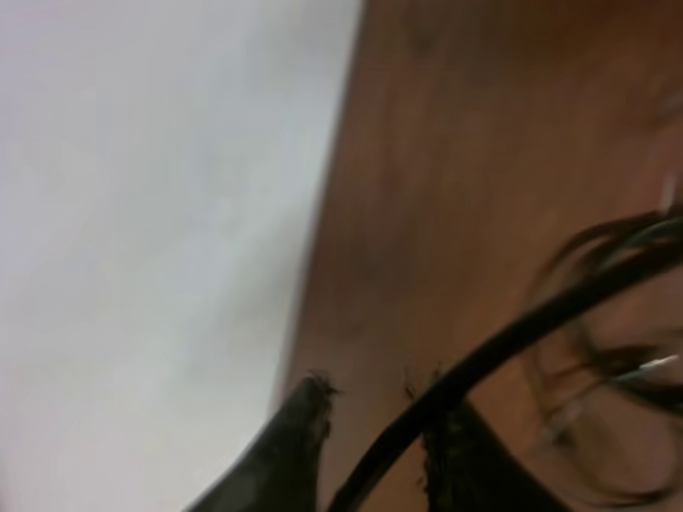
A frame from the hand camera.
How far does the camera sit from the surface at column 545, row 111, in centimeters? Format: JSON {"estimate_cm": 33.8}
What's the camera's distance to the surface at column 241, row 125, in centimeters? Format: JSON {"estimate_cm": 45.2}
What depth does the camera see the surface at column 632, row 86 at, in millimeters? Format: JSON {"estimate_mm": 292}
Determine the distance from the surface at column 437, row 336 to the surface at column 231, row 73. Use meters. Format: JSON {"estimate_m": 0.315}
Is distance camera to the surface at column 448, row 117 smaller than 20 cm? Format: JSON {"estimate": false}
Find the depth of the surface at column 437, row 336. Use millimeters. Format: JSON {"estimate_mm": 457}
